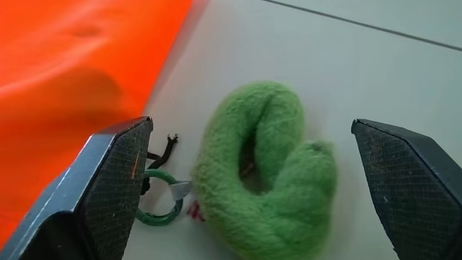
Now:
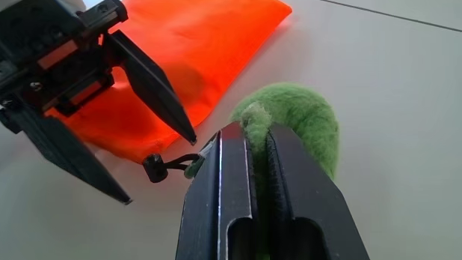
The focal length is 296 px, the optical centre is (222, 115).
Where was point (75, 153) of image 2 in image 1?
moved
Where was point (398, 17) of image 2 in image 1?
[360, 22]
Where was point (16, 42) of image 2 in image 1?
out of view
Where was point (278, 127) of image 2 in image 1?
on the gripper
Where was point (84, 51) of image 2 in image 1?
out of view
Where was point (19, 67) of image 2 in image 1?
out of view
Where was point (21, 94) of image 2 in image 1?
out of view
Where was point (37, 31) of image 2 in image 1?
out of view
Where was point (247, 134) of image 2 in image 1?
on the gripper
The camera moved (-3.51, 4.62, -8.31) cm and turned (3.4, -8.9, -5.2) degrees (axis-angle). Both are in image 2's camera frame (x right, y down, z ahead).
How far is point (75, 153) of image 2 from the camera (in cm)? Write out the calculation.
In image 1: it moved, so can't triangulate
Depth: about 13.2 cm
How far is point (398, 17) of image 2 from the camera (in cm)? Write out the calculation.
In image 1: (360, 22)
Lens distortion: small
With the camera's turn undone = (360, 22) rotated by (-3.4, 8.9, 5.2) degrees = (426, 49)
Shift in y = 49 - 17 = 32 px
Pixels from centre = 49 - 115 = -66 px
Depth = (focal length * move down - pixels from centre * move ahead) / shift = (296 * 4.62 - (-66) * (-8.31)) / 32 = (1367.52 - 548.46) / 32 = 819.06 / 32 = 25.6 cm
